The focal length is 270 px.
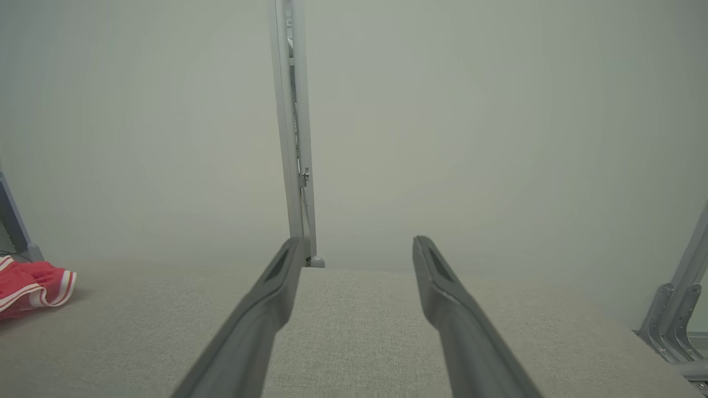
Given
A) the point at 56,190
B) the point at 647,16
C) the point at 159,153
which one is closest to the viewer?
the point at 647,16

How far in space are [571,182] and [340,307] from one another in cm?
62.4

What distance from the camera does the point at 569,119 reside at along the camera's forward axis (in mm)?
586

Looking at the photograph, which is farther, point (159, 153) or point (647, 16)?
point (159, 153)

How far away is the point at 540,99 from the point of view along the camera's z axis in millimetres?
582

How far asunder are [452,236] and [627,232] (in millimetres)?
423

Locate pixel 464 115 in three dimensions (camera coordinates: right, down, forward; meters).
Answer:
(0.251, -0.239, 0.617)

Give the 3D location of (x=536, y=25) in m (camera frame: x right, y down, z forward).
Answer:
(0.371, -0.397, 0.536)

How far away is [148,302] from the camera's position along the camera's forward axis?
0.38 metres

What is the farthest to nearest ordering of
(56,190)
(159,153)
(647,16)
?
(56,190)
(159,153)
(647,16)

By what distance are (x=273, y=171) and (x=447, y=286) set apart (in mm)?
698

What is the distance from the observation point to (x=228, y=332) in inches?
2.56

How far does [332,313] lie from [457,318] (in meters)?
0.31

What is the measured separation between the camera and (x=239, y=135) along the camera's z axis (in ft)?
2.28

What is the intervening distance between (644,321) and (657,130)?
1.740 ft

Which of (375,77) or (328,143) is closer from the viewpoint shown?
(375,77)

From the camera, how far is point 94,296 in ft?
1.30

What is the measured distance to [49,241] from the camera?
0.92m

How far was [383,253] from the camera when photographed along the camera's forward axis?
2.527 feet

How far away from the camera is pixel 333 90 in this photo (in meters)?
0.64

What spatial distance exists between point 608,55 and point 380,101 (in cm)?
47.6

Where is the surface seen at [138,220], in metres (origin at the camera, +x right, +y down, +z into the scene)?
(-0.664, 0.000, 0.830)
